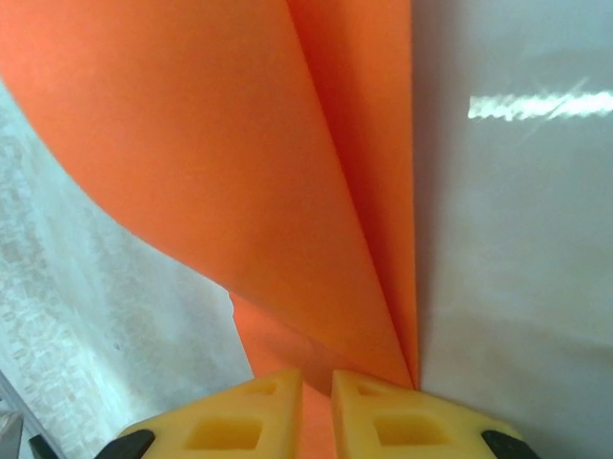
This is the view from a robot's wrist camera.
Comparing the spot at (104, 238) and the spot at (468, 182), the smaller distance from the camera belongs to the spot at (468, 182).
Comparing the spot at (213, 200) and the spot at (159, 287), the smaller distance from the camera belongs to the spot at (213, 200).
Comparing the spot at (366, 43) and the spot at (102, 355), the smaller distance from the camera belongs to the spot at (366, 43).
